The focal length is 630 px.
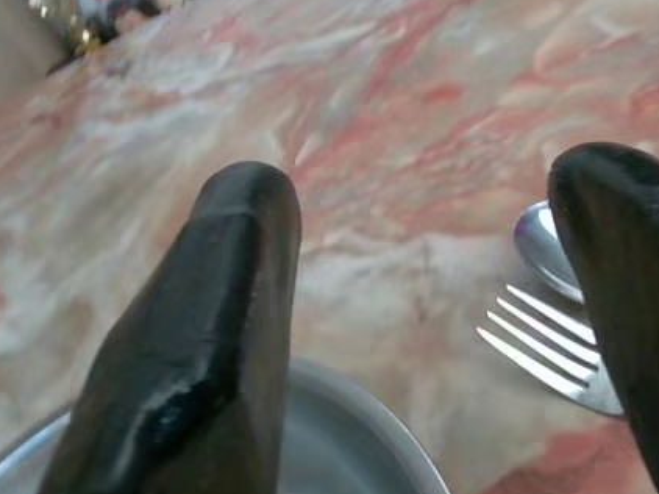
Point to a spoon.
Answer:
[553, 246]

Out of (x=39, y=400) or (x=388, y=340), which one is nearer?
(x=388, y=340)

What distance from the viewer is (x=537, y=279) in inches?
8.27

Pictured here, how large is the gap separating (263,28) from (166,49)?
144mm

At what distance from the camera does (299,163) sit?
1.135ft

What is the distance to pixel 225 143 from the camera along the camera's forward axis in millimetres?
408

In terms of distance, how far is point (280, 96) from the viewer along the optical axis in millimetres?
427

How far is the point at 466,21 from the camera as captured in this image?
0.386 meters

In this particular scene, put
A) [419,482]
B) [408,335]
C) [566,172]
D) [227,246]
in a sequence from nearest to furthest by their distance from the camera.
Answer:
[227,246]
[566,172]
[419,482]
[408,335]

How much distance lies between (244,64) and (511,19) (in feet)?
0.756

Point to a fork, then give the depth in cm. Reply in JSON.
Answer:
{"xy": [553, 346], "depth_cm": 18.7}

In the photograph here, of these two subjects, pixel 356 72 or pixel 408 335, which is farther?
pixel 356 72

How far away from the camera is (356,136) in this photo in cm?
34.0

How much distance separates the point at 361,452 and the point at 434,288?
0.241ft

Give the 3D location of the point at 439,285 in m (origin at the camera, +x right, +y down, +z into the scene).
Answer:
(0.040, 0.014, 0.231)

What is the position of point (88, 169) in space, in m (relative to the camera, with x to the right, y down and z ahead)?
(-0.181, -0.059, 0.486)

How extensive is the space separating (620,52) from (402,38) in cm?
16.0

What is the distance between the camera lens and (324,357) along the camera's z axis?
0.759ft

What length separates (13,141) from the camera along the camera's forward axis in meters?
0.645
